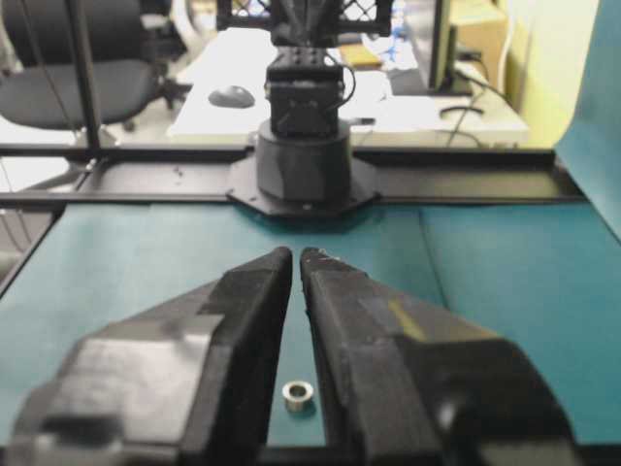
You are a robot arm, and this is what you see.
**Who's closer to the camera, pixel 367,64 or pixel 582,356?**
Pixel 582,356

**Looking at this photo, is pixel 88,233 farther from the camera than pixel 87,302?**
Yes

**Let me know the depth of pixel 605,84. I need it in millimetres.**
616 mm

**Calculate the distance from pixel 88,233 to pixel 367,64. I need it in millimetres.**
771 mm

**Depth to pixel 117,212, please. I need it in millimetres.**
679 mm

